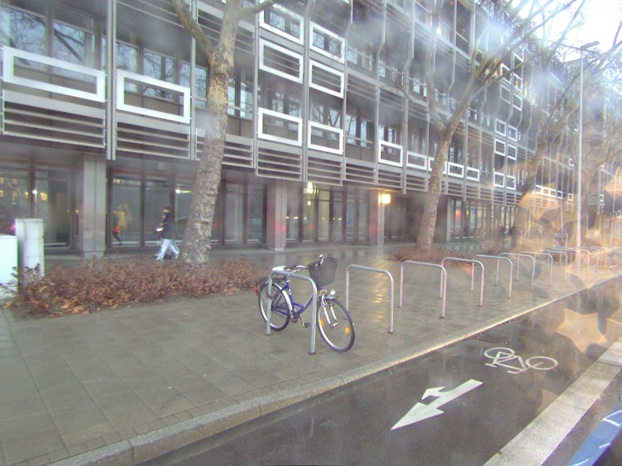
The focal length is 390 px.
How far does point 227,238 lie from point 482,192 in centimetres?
1915

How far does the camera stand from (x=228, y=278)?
25.2 feet

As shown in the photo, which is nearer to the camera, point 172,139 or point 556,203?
point 172,139

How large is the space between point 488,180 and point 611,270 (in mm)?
17538

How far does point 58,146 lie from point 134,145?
6.86 feet

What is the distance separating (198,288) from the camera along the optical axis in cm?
710

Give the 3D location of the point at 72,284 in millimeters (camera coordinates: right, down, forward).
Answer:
(-3984, 834, 6411)

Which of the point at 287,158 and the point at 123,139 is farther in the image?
the point at 287,158

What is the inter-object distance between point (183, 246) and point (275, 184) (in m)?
8.85

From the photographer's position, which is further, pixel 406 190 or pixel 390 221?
pixel 390 221

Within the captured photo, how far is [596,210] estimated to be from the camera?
4880 cm

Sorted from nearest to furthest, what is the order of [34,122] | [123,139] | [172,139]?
[34,122] < [123,139] < [172,139]

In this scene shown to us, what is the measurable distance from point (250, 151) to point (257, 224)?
9671 mm

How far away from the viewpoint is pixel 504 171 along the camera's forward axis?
33993mm

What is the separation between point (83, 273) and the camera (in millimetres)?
6800

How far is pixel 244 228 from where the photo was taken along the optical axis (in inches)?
749

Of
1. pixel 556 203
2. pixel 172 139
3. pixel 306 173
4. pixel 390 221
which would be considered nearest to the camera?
pixel 172 139

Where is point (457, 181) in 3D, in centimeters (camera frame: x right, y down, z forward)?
(958, -326, 2539)

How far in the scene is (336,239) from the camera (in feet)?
80.3

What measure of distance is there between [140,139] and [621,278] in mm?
16214

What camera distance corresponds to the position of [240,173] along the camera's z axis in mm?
16109

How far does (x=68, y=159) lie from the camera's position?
13.6 meters

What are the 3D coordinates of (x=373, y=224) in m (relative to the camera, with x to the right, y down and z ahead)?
(3.61, -0.48, 22.35)
